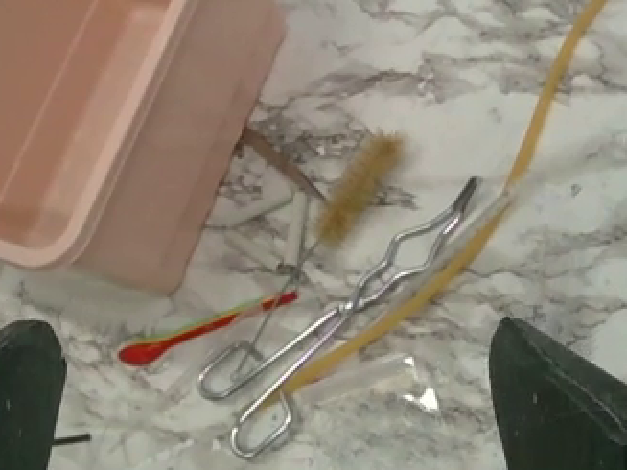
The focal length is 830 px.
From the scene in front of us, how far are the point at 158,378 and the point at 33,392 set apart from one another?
0.479 m

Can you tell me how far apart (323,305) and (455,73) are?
0.190 m

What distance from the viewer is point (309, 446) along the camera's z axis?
537 millimetres

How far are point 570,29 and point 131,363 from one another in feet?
1.281

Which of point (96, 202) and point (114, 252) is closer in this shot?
point (96, 202)

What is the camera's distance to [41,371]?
0.135m

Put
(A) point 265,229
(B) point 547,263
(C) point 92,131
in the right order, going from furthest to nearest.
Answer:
(C) point 92,131 > (A) point 265,229 > (B) point 547,263

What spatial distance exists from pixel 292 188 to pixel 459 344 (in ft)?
0.570

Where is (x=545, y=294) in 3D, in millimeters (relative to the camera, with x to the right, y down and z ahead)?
(142, 36, 511)

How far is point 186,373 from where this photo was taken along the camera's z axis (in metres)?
0.592

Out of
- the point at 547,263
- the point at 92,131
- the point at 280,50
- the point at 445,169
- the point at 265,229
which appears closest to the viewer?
the point at 547,263

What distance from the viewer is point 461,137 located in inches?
22.56

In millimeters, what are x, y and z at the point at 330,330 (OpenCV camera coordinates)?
(11, 64, 559)

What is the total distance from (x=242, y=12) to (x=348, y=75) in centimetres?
9.3

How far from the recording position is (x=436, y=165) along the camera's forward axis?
0.573m

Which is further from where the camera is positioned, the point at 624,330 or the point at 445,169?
the point at 445,169

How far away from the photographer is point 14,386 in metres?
0.123

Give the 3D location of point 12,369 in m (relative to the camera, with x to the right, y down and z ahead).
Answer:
(-0.045, 0.020, 0.124)

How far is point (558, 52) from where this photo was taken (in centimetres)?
56.6

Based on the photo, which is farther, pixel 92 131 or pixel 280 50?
pixel 92 131

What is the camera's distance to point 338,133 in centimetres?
61.5

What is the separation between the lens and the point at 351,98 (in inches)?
24.46

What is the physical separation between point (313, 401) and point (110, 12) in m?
0.399
